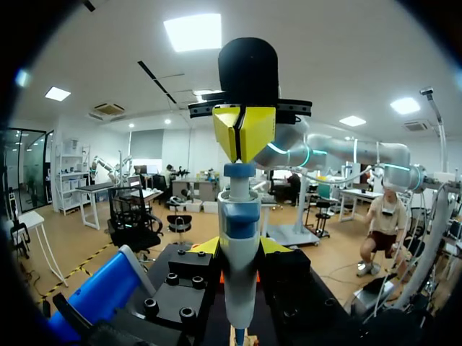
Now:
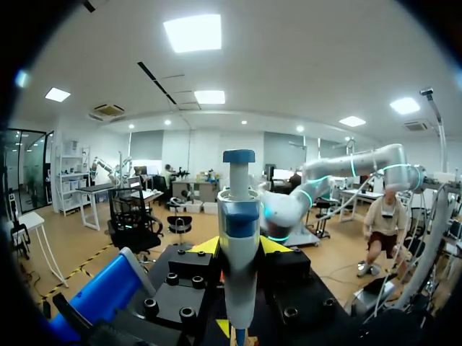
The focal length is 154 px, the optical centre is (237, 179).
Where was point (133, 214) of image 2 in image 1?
[133, 213]
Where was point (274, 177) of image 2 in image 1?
[274, 177]
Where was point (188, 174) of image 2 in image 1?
[188, 173]
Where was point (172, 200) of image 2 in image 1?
[172, 199]
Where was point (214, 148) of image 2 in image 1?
[214, 147]
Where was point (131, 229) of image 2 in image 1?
[130, 228]
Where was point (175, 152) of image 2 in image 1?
[175, 151]
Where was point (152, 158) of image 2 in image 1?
[152, 157]
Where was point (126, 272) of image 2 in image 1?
[126, 270]
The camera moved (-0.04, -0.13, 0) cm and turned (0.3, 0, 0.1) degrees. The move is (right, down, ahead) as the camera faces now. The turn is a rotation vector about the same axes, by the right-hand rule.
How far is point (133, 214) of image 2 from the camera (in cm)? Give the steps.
Same point in image 1: (133, 213)
Lens distortion: too large to triangulate
Depth ~ 138.7 cm
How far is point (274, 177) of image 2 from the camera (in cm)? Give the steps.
Same point in image 1: (274, 177)
Lens distortion: small
Corrected for the turn = (274, 177) rotated by (-0.3, 0, -0.1) degrees = (274, 178)
Parallax in y = 178 - 177 = 1 px, too small to triangulate
Depth ~ 517.3 cm
